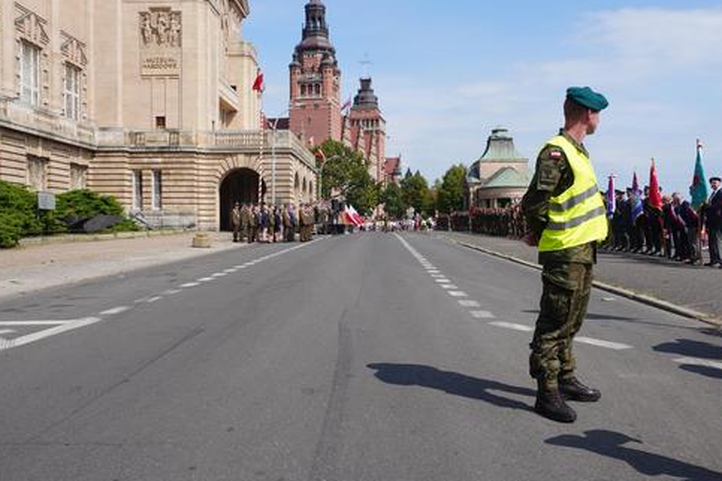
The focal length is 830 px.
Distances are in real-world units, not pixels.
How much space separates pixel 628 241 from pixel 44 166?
31008 mm

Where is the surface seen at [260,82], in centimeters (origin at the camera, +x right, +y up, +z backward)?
(-708, 1115, -5903)

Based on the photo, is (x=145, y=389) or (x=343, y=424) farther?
(x=145, y=389)

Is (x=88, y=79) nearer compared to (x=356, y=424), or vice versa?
(x=356, y=424)

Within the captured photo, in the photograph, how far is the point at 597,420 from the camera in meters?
5.46

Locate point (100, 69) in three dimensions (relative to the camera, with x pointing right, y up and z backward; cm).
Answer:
(-1810, 1191, -5803)

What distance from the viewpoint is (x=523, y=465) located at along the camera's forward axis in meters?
4.47

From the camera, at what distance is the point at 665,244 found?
2451 cm

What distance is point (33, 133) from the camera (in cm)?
4188

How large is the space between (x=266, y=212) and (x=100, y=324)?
36185mm

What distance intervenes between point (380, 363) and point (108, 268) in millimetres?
15462

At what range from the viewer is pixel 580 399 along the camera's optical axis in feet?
19.7

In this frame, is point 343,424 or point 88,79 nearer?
point 343,424

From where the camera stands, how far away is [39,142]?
4354cm

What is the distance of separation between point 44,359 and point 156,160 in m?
52.2

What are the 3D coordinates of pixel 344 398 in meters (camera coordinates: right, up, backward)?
(-0.12, -1.14, -6.03)

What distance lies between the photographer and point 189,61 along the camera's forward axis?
5932cm

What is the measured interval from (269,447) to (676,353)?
16.6ft

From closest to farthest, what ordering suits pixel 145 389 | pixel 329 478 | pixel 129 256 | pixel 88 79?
pixel 329 478 → pixel 145 389 → pixel 129 256 → pixel 88 79

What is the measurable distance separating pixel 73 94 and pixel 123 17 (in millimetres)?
9417

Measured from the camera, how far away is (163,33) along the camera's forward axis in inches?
2336

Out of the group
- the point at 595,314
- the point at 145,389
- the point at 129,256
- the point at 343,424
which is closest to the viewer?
the point at 343,424

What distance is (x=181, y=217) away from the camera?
2302 inches
